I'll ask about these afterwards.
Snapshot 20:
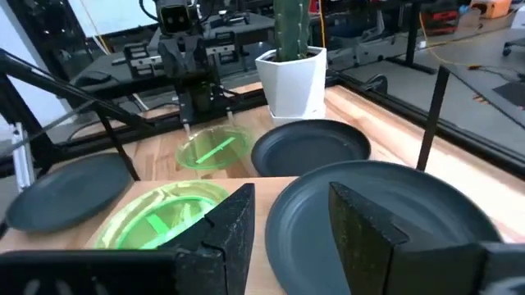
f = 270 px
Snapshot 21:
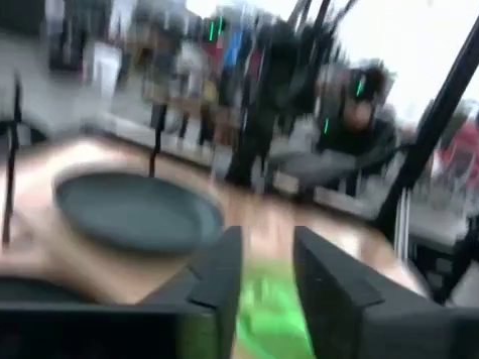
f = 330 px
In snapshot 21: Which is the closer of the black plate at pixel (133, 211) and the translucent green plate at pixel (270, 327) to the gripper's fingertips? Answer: the translucent green plate
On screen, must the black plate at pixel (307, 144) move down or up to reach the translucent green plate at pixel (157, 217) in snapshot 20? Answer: down
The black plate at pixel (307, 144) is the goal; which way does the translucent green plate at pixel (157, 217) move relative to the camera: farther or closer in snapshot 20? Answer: farther
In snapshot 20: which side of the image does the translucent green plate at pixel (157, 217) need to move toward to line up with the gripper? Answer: right
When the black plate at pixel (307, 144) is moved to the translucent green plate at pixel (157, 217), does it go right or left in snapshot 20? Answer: left
